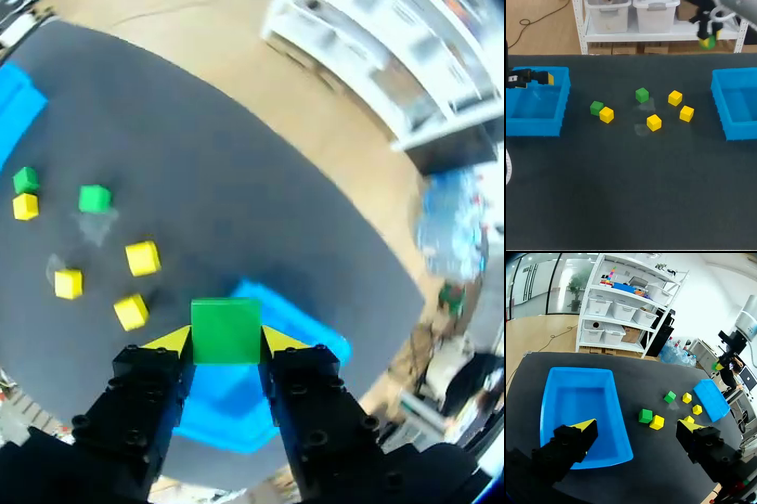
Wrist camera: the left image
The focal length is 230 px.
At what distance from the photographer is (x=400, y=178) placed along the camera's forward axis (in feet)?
3.80

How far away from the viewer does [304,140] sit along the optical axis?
1.03 meters

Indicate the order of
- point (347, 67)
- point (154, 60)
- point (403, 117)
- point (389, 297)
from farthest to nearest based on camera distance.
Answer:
1. point (403, 117)
2. point (347, 67)
3. point (389, 297)
4. point (154, 60)

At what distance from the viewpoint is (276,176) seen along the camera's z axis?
0.29m

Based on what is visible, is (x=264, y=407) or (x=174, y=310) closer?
(x=174, y=310)

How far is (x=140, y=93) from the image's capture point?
24.3cm

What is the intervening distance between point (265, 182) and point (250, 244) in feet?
0.27

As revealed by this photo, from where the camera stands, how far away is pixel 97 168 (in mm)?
243

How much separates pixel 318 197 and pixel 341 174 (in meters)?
0.92

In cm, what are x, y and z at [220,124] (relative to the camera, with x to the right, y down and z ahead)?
(-4.0, -17.1, 27.1)

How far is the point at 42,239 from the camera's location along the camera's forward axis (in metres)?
0.23

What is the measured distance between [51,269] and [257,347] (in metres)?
0.32

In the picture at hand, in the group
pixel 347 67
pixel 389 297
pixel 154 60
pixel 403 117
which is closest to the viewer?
pixel 154 60

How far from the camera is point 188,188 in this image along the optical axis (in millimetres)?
271

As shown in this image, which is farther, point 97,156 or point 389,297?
point 389,297

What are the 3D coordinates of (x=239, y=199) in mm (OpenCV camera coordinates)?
(-16, -65, 284)

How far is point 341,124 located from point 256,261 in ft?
3.80

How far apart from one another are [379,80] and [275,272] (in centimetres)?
140.1

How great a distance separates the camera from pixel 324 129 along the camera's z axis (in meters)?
1.04

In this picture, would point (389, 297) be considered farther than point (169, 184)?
Yes

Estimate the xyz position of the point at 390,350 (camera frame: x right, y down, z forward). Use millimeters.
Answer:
(279, 196, 365)

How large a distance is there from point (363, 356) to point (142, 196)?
0.44 meters

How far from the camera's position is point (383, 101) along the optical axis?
36.96 inches
